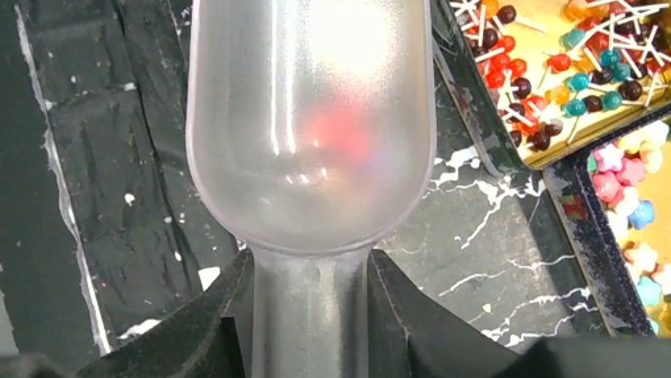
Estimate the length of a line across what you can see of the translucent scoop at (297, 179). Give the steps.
Physical size: about 4.9 cm
Opposite edges: (195, 179), (426, 179)
Size in the image = 426 - 195 = 231 px
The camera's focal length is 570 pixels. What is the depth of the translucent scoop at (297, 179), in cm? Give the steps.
Distance = focal length * physical size / size in the image = 570 * 4.9 / 231 = 12.1 cm
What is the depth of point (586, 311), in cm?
43.6
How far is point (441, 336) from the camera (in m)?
0.086
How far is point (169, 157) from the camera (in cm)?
40.5
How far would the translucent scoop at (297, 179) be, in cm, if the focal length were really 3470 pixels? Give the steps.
Distance = focal length * physical size / size in the image = 3470 * 4.9 / 231 = 73.6 cm
